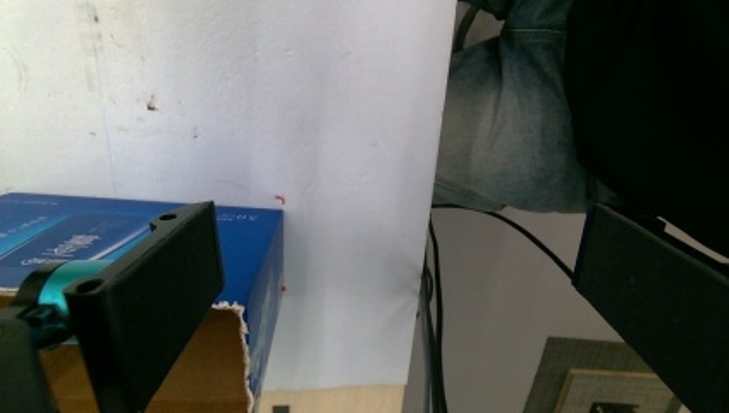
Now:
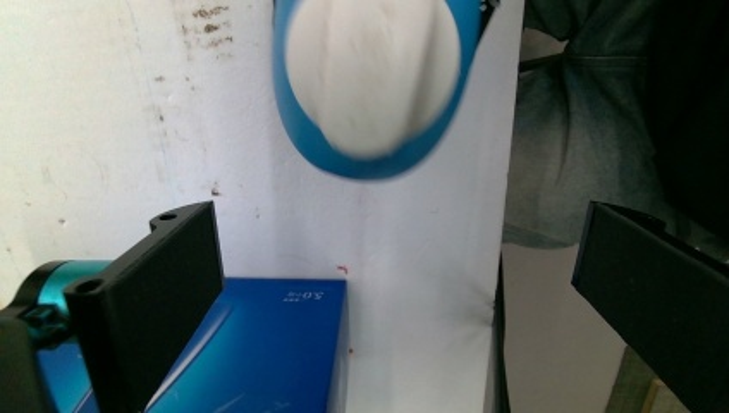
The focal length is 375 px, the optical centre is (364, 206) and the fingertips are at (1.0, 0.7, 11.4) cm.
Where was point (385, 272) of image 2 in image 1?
[322, 205]
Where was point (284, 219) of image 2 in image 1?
[223, 141]
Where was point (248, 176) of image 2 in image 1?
[188, 92]
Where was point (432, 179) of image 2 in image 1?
[372, 112]
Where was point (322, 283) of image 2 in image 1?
[258, 209]
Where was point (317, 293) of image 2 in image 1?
[251, 215]
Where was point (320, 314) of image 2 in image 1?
[253, 235]
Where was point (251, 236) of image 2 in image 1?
[188, 158]
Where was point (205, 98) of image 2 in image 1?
[147, 3]
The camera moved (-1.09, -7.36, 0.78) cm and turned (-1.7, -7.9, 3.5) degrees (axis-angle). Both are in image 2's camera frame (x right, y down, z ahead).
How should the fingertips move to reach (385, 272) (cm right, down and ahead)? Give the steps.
Same point in image 1: (322, 205)
Lens distortion: small
Without the rotation = (322, 205) rotated by (1.7, 7.9, -3.5) degrees = (374, 195)
Disparity in y = 195 - 272 = -77 px
Pixels from centre = 195 - 206 = -11 px
Depth = (focal length · move down - pixels from centre · move ahead) / disparity = (375 · (-7.36) - (-11) · 0.78) / (-77) = (-2760 - (-8.58)) / (-77) = -2751.42 / (-77) = 35.7 cm
Right of the camera = (x - centre x) · depth / focal length = (385 - 364) · 35.7 / 375 = 2.0 cm
Down from the camera = (y - centre y) · depth / focal length = (272 - 206) · 35.7 / 375 = 6.3 cm
From the fingertips = (right, down, depth) - fingertips = (2.0, 6.3, 35.7) - (1.0, 0.7, 11.4) = (1.0, 5.6, 24.3) cm
Would the fingertips close on that exact spot? no
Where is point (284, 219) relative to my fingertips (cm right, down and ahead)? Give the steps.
Same point in image 1: (223, 141)
Lens distortion: small
Without the rotation = (223, 141) rotated by (1.7, 7.9, -3.5) degrees = (275, 139)
Disparity in y = 139 - 219 = -80 px
Pixels from centre = 139 - 206 = -67 px
Depth = (focal length · move down - pixels from centre · move ahead) / disparity = (375 · (-7.36) - (-67) · 0.78) / (-80) = (-2760 - (-52.26)) / (-80) = -2707.74 / (-80) = 33.8 cm
Right of the camera = (x - centre x) · depth / focal length = (284 - 364) · 33.8 / 375 = -7.2 cm
Down from the camera = (y - centre y) · depth / focal length = (219 - 206) · 33.8 / 375 = 1.2 cm
From the fingertips = (right, down, depth) - fingertips = (-7.2, 1.2, 33.8) - (1.0, 0.7, 11.4) = (-8.2, 0.5, 22.4) cm
Would the fingertips close on that exact spot? no
